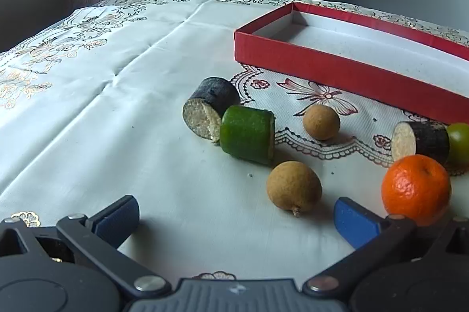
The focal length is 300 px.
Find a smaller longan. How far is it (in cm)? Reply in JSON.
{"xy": [321, 122], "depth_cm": 20.3}
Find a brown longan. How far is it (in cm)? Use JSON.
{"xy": [294, 188], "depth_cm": 14.8}
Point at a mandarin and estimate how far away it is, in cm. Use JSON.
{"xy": [416, 188], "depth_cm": 13.5}
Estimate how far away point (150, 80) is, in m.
0.277
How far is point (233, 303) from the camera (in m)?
0.055
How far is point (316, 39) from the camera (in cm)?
37.1
